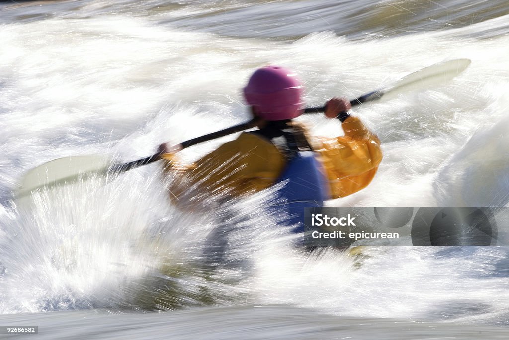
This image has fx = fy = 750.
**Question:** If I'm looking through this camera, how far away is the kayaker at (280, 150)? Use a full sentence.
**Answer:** Seen from the camera, the kayaker at (280, 150) lies at a depth of 2.78 metres.

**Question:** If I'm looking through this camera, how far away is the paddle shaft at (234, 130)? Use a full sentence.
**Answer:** Seen from the camera, the paddle shaft at (234, 130) lies at a depth of 3.15 metres.

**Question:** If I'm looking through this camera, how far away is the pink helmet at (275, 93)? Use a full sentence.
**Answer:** Seen from the camera, the pink helmet at (275, 93) lies at a depth of 2.80 metres.

